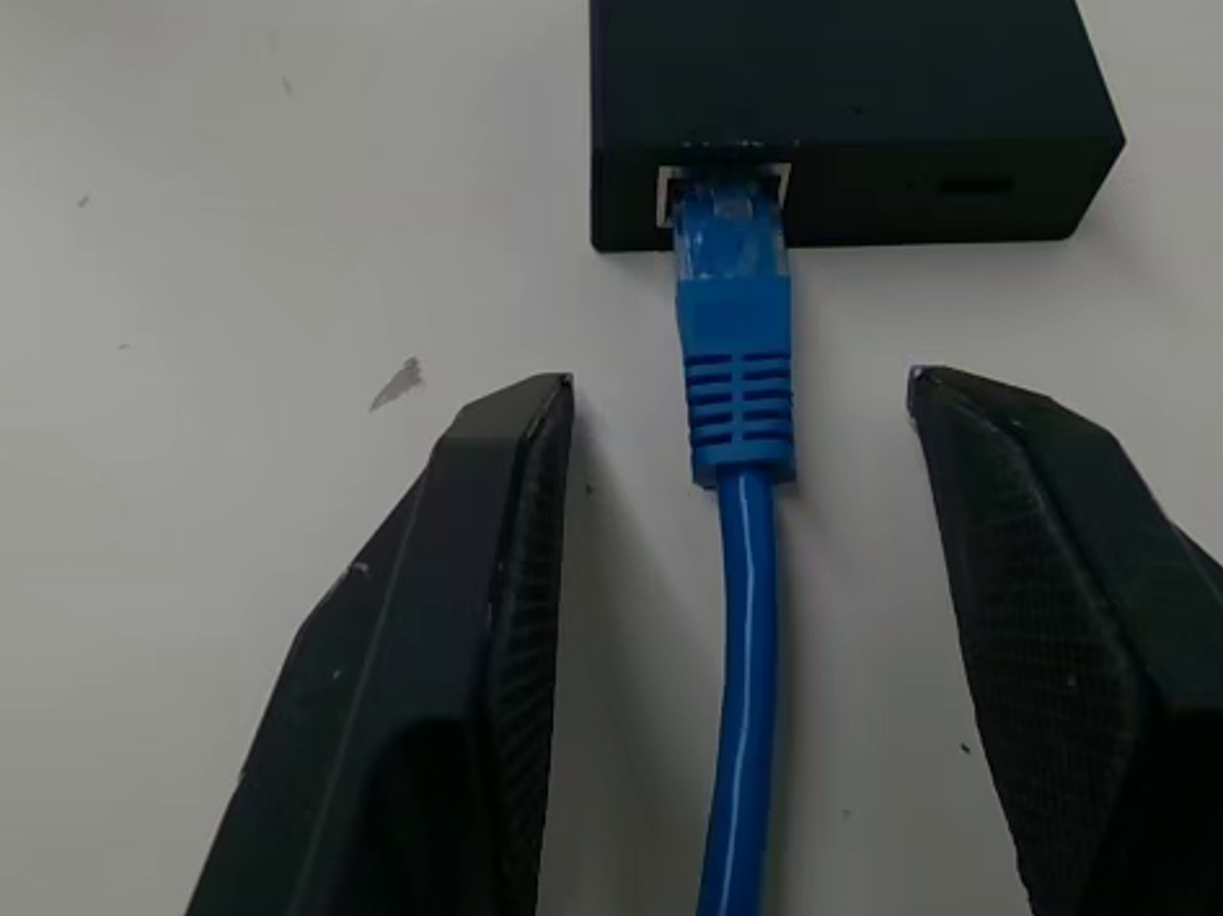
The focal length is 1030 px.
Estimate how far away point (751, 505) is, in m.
0.096
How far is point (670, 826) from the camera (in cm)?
8.9
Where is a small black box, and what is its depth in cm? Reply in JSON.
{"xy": [864, 34], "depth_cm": 11.1}
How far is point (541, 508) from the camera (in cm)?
7.7
